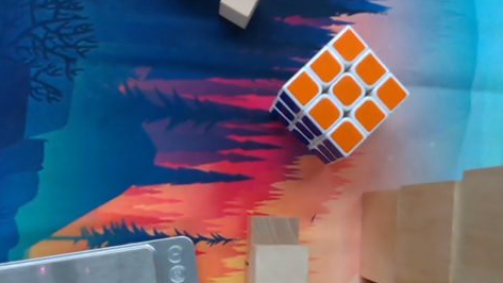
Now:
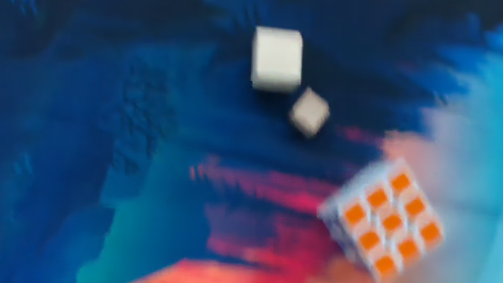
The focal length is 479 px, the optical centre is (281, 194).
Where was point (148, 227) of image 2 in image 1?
[85, 156]
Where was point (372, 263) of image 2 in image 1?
[334, 140]
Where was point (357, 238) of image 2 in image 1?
[311, 116]
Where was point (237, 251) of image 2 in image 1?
[189, 165]
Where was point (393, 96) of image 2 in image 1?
out of view
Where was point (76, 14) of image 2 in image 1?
out of view
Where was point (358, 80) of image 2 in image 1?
out of view
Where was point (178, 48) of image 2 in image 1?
out of view
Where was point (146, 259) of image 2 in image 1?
[89, 191]
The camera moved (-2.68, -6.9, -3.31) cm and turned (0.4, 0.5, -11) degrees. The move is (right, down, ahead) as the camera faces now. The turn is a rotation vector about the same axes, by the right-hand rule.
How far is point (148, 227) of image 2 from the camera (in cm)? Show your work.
Match in image 1: (85, 156)
Lens distortion: small
With the camera's turn undone = (85, 156) rotated by (-0.4, -0.5, 11) degrees = (91, 122)
Shift in y = 122 - 227 = -105 px
Pixels from centre = 122 - 194 = -72 px
Depth = (focal length · move down - pixels from centre · move ahead) / shift = (479 · (-6.9) - (-72) · (-3.31)) / (-105) = (-3305.1 - 238.32) / (-105) = -3543.42 / (-105) = 33.7 cm
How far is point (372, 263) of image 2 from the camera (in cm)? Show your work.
Match in image 1: (334, 140)
Lens distortion: small
With the camera's turn undone = (334, 140) rotated by (-0.4, -0.5, 11) degrees = (339, 154)
Shift in y = 154 - 263 = -109 px
Pixels from centre = 154 - 194 = -40 px
Depth = (focal length · move down - pixels from centre · move ahead) / shift = (479 · (-6.9) - (-40) · (-3.31)) / (-109) = (-3305.1 - 132.4) / (-109) = -3437.5 / (-109) = 31.5 cm
